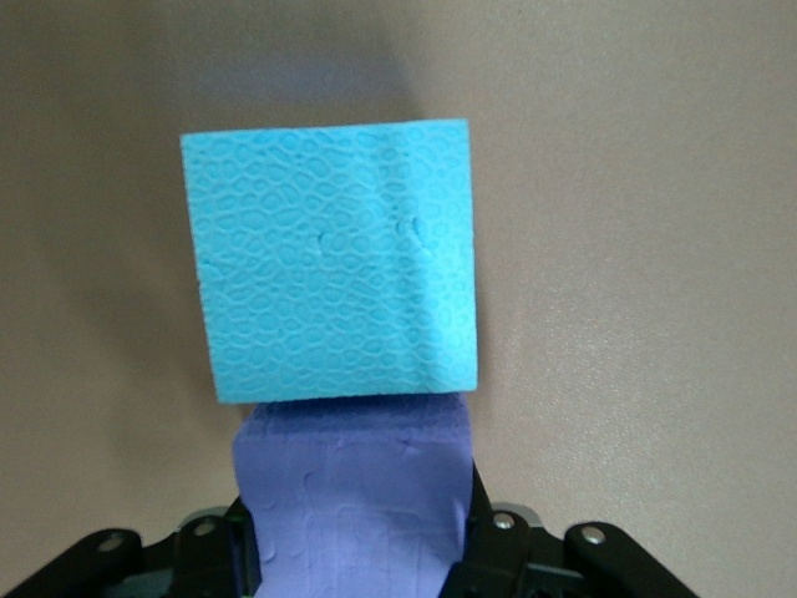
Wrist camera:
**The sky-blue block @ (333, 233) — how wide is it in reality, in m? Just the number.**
0.06

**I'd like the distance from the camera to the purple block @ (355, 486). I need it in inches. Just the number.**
4

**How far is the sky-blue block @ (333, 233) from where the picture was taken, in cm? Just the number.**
10

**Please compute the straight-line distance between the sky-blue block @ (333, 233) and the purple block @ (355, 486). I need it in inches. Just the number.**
2

